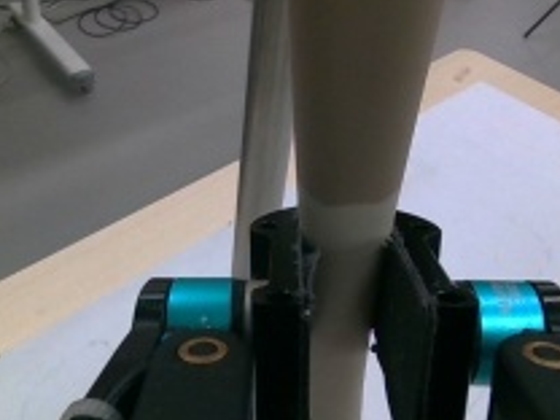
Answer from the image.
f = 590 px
Looking at this photo, what's the depth of pixel (68, 144) (centimetres)? Use a full sentence. From where the picture was taken, pixel (68, 144) is about 154 cm away.
Looking at this photo, what's the depth of pixel (203, 154) (centimetres)? Use a full sentence. From where the picture was taken, pixel (203, 154) is about 158 cm away.
Looking at this photo, what's the depth of pixel (537, 380) (centimetres)? Use a full sentence. From where the picture was taken, pixel (537, 380) is about 6 cm away.
